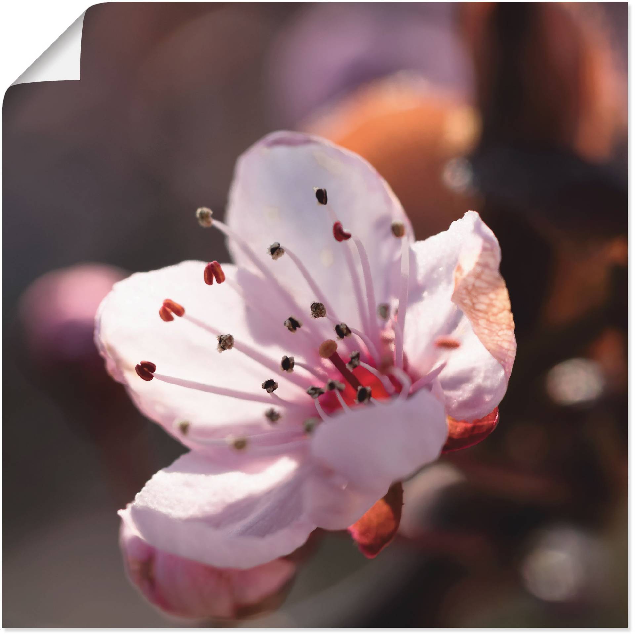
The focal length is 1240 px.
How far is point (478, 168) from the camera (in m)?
0.072
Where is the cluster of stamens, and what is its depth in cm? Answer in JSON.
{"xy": [316, 312], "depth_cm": 6.2}
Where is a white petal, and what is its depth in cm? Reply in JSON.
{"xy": [241, 507], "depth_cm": 5.7}
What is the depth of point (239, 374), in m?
0.063
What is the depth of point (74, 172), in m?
0.087
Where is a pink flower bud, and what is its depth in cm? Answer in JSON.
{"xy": [200, 581], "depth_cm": 5.7}
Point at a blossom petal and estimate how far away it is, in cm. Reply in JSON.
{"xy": [196, 353], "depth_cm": 6.2}
